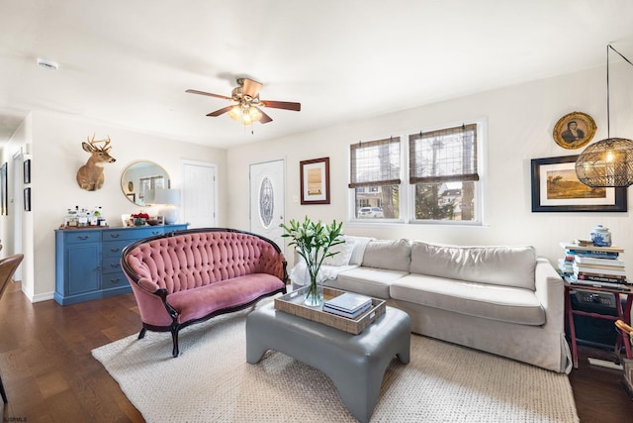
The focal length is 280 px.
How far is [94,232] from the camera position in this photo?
12.8 ft

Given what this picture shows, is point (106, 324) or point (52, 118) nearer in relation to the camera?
point (106, 324)

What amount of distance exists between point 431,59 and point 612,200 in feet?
6.90

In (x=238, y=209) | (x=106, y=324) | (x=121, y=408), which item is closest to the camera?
(x=121, y=408)

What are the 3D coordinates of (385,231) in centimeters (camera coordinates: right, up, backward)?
(96, -28, -393)

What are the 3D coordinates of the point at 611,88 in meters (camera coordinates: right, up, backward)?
(2.74, 1.14, -2.61)

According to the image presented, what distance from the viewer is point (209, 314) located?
2.57 meters

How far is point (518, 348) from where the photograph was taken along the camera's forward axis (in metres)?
2.21

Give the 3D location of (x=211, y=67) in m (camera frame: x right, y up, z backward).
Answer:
(-0.97, 1.32, -2.59)

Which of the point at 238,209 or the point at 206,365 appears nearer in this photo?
the point at 206,365

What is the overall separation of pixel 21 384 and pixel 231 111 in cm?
275

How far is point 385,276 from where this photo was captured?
303 cm

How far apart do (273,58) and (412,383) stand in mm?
2797

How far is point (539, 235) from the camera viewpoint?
9.60 feet

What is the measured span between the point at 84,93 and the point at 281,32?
2.57 metres

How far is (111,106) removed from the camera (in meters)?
3.55

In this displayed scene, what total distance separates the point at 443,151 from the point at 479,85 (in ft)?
2.57

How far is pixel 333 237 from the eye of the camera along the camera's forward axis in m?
2.21

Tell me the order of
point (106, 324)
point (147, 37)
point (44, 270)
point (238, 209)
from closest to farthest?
point (147, 37)
point (106, 324)
point (44, 270)
point (238, 209)

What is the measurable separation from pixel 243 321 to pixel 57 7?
2.97 metres

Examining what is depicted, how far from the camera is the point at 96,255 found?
154 inches

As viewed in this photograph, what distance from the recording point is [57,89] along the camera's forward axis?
304 cm

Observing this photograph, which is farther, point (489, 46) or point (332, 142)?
point (332, 142)
